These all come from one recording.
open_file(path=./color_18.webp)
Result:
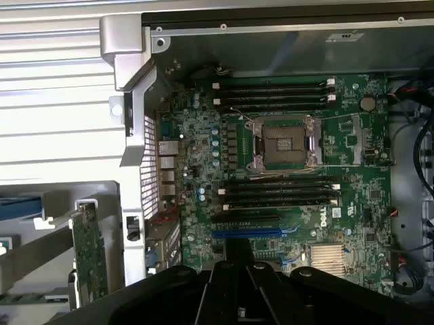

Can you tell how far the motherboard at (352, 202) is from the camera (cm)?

35.4 cm.

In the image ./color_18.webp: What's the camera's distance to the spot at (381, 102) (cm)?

35.1 cm.

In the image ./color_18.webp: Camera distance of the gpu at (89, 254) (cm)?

32.2 cm.

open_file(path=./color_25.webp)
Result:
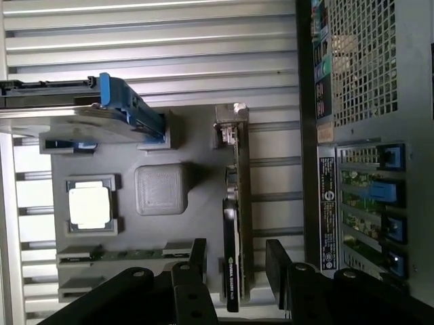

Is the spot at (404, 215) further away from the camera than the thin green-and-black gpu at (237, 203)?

Nope.

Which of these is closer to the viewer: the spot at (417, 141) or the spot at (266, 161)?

The spot at (417, 141).

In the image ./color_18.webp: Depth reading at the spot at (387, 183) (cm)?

35.3 cm.

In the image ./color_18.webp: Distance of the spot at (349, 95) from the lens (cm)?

35.1 cm.

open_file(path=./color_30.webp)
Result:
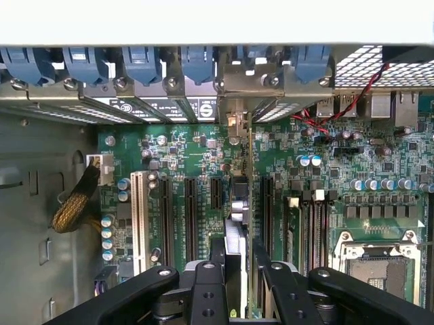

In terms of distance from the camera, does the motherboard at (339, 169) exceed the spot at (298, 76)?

Yep.

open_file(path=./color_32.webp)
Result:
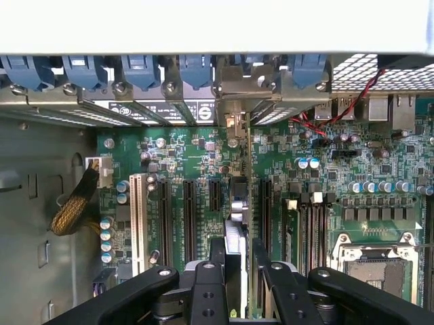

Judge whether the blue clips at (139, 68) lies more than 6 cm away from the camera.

Yep.

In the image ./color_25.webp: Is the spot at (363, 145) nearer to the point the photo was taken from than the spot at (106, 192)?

Yep.

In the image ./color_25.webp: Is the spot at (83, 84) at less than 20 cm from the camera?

Yep.

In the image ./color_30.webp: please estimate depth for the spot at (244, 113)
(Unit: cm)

16.0 cm.

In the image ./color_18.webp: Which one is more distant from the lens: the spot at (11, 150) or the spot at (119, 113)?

The spot at (11, 150).

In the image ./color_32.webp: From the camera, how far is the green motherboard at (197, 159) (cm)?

21.8 cm.

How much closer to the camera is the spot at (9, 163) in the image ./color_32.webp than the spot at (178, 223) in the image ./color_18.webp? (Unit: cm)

20.4 cm.

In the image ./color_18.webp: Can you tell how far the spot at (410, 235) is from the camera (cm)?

36.7 cm.

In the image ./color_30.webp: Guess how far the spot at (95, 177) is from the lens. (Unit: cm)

16.8 cm.

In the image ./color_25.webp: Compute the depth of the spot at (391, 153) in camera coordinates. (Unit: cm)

15.5 cm.

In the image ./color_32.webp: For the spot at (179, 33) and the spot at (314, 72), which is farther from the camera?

The spot at (314, 72).

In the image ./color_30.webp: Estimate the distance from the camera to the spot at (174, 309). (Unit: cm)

9.5 cm.

